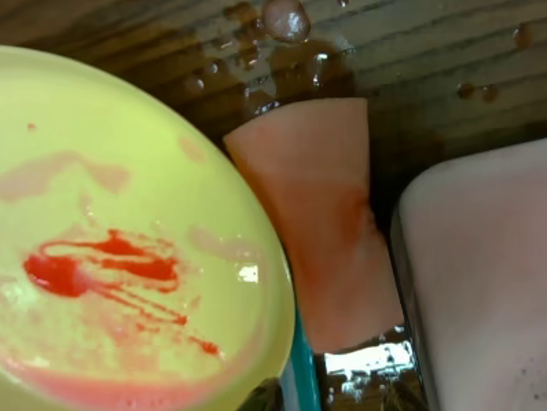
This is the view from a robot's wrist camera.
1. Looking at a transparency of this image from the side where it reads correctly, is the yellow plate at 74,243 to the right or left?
left
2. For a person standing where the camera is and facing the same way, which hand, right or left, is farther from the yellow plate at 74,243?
right
